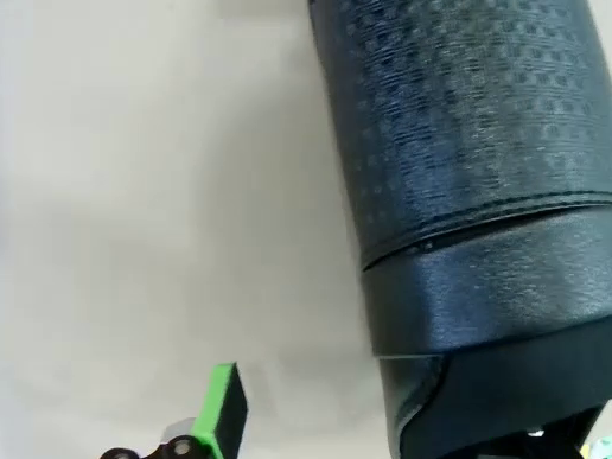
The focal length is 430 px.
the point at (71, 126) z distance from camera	14 cm
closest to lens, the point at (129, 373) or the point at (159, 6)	the point at (159, 6)
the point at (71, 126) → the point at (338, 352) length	15 cm
